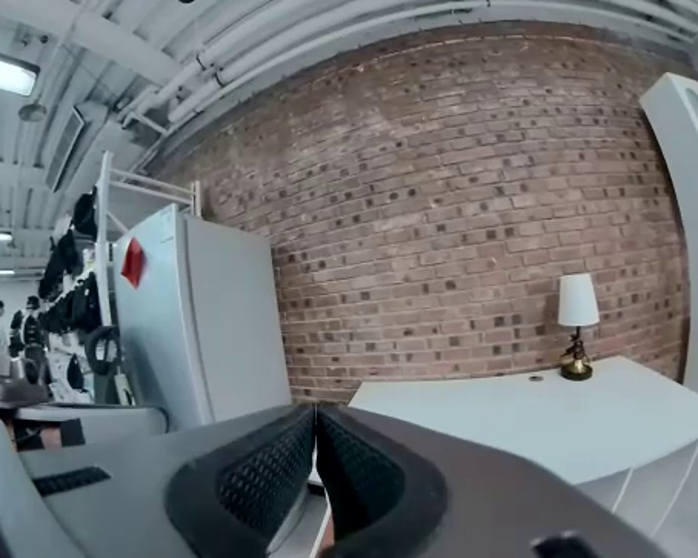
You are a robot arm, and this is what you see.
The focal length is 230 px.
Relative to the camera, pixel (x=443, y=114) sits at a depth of 0.909 m.
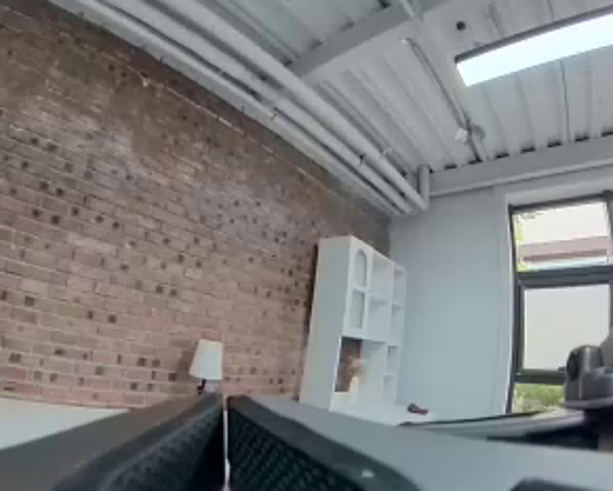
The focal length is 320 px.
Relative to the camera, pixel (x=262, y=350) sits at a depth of 1.878 m.
